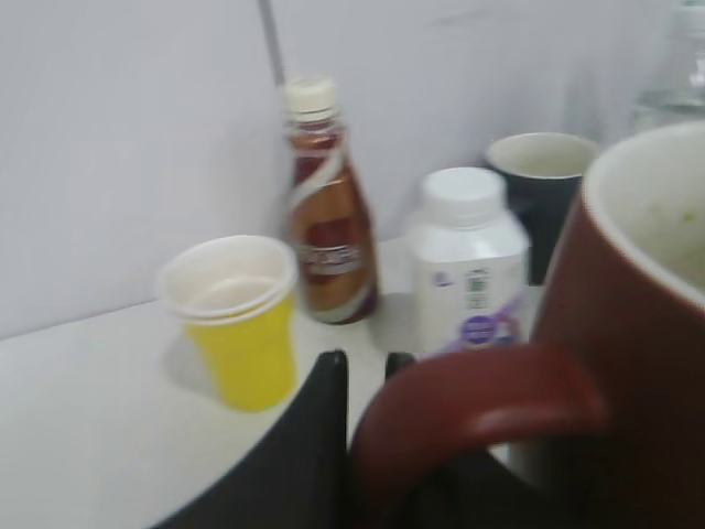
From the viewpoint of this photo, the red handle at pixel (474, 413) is 67 millimeters away.
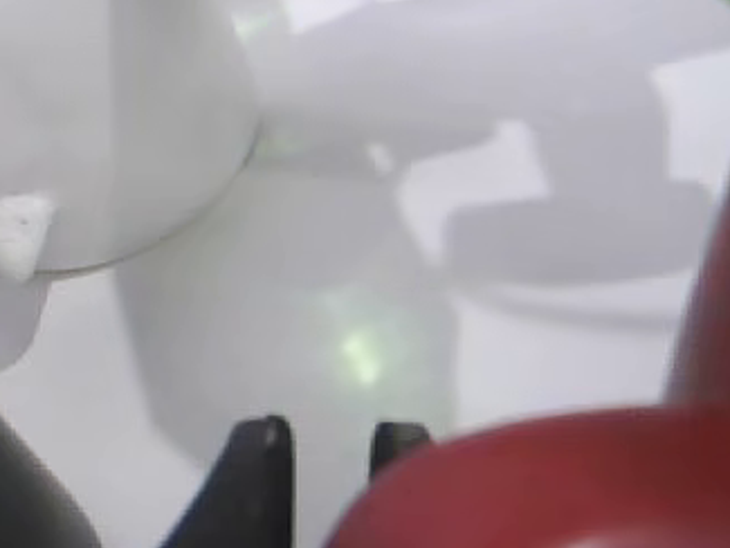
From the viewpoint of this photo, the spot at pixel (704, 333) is 84 millimeters away.
